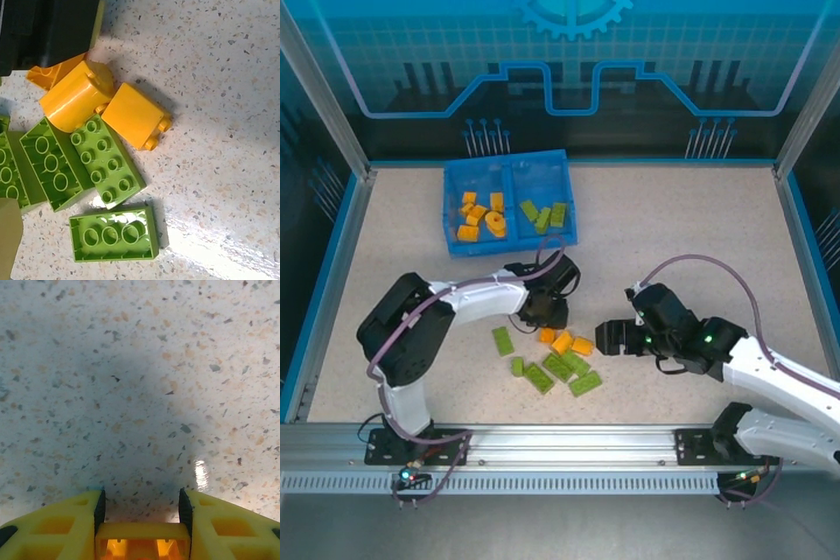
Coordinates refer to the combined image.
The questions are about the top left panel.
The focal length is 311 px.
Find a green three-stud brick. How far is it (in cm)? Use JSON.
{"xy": [113, 234], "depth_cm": 21.7}
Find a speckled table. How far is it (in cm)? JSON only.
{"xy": [272, 25], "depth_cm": 19.3}
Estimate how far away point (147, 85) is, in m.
0.225
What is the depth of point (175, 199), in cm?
20.8
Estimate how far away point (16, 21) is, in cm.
15.1
